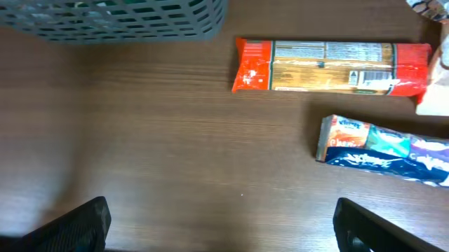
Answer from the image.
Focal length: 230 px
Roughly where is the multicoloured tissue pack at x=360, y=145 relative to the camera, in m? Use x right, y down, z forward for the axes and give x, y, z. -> (0.192, 0.028, 0.314)
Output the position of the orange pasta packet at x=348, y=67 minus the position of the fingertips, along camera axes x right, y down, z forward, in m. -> (0.194, -0.124, 0.253)
